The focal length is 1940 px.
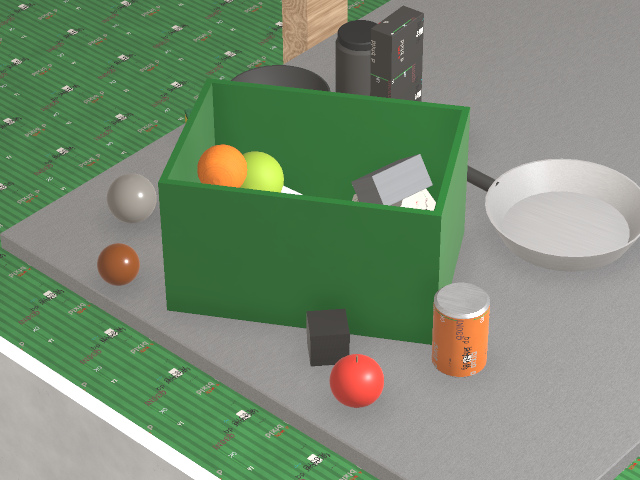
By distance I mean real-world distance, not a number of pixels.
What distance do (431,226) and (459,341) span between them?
6.20 inches

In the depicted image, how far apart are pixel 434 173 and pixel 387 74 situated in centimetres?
26.0

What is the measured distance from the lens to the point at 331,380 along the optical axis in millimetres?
2519

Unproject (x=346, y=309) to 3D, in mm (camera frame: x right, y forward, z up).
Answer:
(36, 2632, -95)

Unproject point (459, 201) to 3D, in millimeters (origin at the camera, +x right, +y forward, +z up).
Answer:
(196, 2714, 54)

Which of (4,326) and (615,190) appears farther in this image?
(4,326)

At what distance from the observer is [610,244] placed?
110.50 inches

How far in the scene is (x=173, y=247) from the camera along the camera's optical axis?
262.9cm

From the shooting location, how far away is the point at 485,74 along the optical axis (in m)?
3.18

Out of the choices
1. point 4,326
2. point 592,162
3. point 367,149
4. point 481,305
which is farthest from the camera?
point 4,326

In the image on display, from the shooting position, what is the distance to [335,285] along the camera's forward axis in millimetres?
2610

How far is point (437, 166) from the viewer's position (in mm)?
2766

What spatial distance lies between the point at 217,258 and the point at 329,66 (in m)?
0.67

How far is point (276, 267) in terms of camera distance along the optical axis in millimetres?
2613

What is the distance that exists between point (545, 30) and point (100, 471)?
4.254ft

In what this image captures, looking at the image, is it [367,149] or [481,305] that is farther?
[367,149]

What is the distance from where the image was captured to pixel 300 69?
10.181 feet

